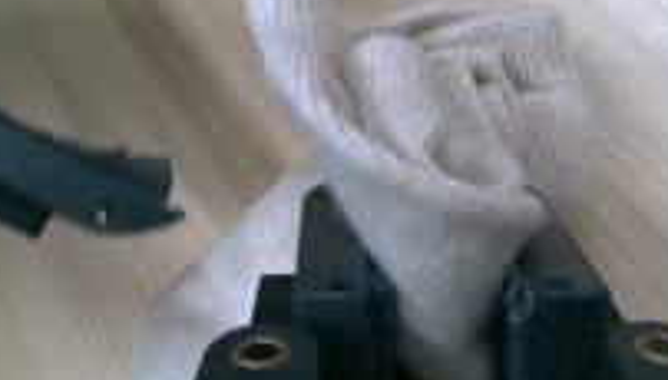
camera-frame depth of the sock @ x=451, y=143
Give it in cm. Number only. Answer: 8.6
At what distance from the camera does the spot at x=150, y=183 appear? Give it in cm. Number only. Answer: 11.2
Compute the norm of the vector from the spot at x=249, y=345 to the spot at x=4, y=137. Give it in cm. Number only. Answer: 5.8
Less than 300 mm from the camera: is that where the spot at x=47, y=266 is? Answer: yes
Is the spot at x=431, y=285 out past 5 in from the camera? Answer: no
